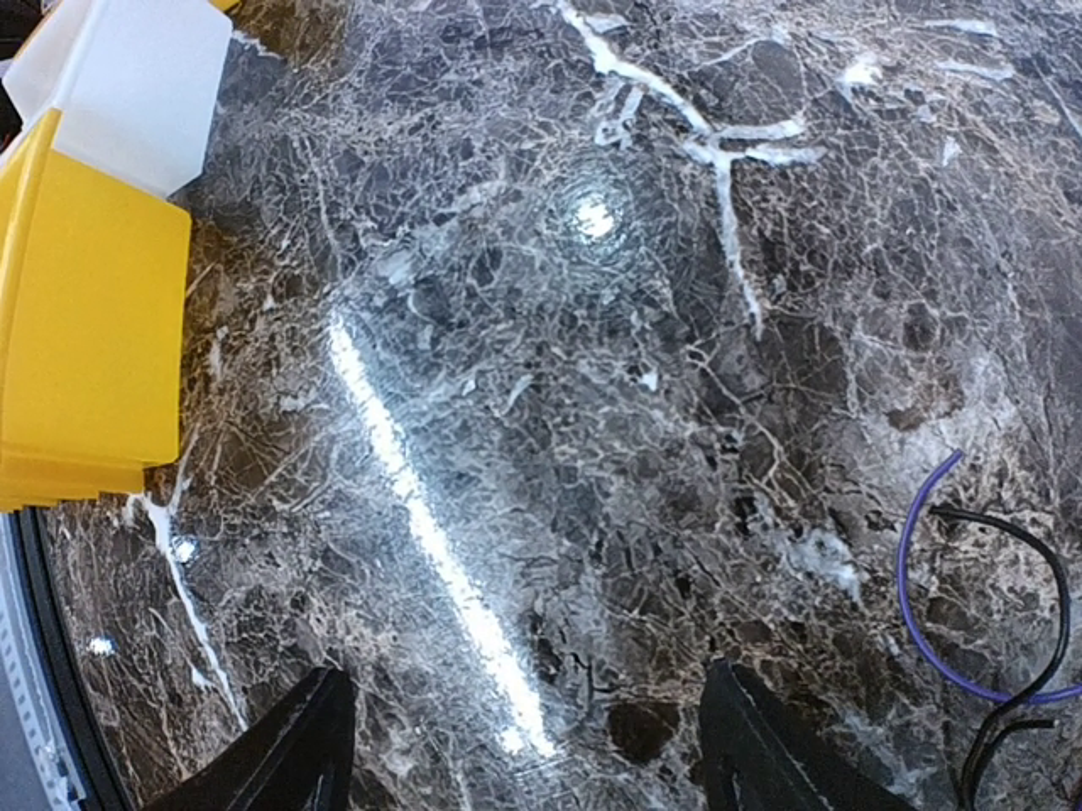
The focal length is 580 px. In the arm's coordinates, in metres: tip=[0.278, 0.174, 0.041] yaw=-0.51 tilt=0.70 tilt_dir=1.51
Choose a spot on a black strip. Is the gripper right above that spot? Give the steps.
Black strip: pixel (80, 727)
Where the gripper would land: (576, 659)
Offset right in the image ≈ -0.254 m
Offset up in the image ≈ -0.088 m
Image right, in the arm's axes = (cos(yaw), sin(yaw)) = (cos(-0.51), sin(-0.51)) = (0.873, -0.488)
Image up, in the arm's axes = (-sin(yaw), cos(yaw)) = (0.488, 0.873)
Move = offset right * image right + offset up * image up = -0.254 * (0.873, -0.488) + (-0.088) * (0.488, 0.873) = (-0.265, 0.047) m
New position = tip + move = (0.278, 0.174) + (-0.265, 0.047) = (0.013, 0.221) m
Distance to move = sqrt((-0.265)^2 + 0.047^2) = 0.269 m
Lined up (within 0.02 m)? 0.269 >= 0.02, so no
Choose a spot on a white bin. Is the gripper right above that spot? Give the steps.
White bin: pixel (129, 68)
Where the gripper would land: (576, 659)
Offset right in the image ≈ -0.158 m
Offset up in the image ≈ 0.194 m
Image right, in the arm's axes = (cos(yaw), sin(yaw)) = (cos(-0.51), sin(-0.51)) = (0.873, -0.488)
Image up, in the arm's axes = (-sin(yaw), cos(yaw)) = (0.488, 0.873)
Move = offset right * image right + offset up * image up = -0.158 * (0.873, -0.488) + 0.194 * (0.488, 0.873) = (-0.043, 0.246) m
New position = tip + move = (0.278, 0.174) + (-0.043, 0.246) = (0.235, 0.420) m
Distance to move = sqrt((-0.043)^2 + 0.246^2) = 0.250 m
Lined up (within 0.02 m)? 0.250 >= 0.02, so no
